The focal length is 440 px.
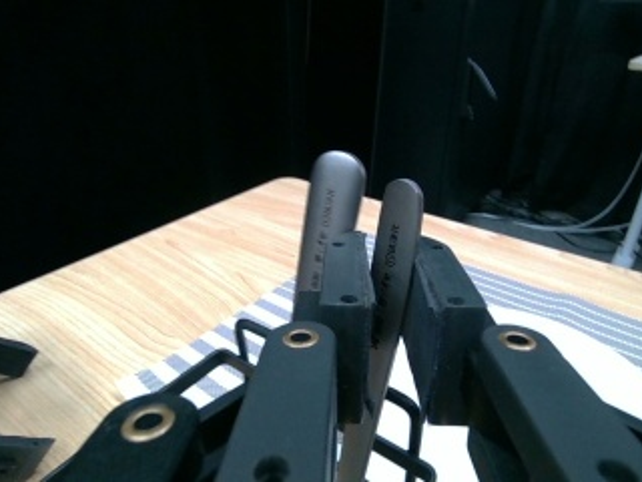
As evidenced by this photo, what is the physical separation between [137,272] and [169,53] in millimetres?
976

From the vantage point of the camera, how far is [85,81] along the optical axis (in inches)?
42.72

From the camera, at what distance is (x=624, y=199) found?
167.1 centimetres

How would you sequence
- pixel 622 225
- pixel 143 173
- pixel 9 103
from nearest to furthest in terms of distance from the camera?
pixel 9 103 < pixel 143 173 < pixel 622 225

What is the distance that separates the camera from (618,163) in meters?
1.659

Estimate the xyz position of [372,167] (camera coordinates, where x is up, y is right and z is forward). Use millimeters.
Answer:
(257, 182, 1526)

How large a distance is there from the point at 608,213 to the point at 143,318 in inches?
74.58

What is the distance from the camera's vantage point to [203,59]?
1302 millimetres

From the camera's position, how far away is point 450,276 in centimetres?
8.3

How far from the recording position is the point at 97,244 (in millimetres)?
1230

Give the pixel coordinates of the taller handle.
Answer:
(334, 189)

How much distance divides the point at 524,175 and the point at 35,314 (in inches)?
79.87

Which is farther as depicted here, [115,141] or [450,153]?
[450,153]

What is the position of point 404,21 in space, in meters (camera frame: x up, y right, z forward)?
(0.696, 0.265, 1.361)

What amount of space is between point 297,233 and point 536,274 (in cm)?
25.9

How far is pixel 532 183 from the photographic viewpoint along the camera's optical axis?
1942 millimetres

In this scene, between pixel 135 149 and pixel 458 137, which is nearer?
pixel 135 149

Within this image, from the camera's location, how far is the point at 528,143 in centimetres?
192.5
